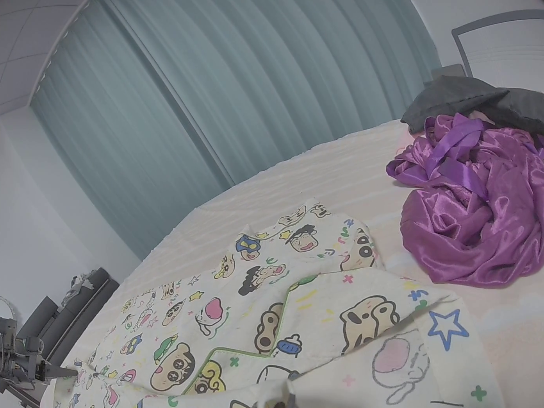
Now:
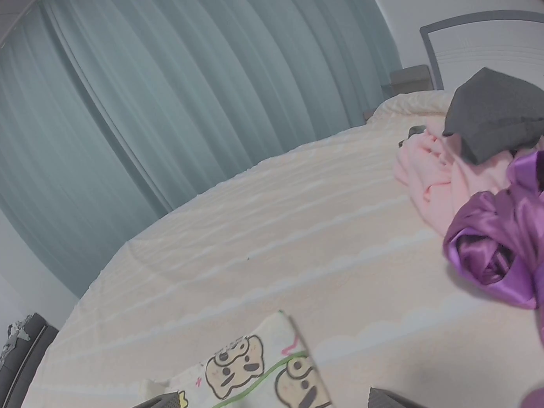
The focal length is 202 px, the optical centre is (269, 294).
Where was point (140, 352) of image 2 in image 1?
[235, 235]
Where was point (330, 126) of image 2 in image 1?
[375, 117]
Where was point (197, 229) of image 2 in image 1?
[264, 187]
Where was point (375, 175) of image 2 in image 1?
[384, 151]
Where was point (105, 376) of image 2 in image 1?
[206, 252]
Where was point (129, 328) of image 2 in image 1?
[223, 232]
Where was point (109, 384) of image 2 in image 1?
[211, 252]
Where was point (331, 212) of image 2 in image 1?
[350, 169]
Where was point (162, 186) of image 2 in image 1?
[227, 163]
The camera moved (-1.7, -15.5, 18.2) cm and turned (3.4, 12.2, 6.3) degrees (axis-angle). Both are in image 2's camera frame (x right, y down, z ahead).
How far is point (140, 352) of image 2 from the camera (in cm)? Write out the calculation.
Same point in image 1: (235, 235)
Lens distortion: too large to triangulate
Depth by eye ≈ 21.0 cm
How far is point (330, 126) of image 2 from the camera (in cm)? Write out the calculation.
Same point in image 1: (375, 117)
Lens distortion: too large to triangulate
Depth by eye ≈ 90.8 cm
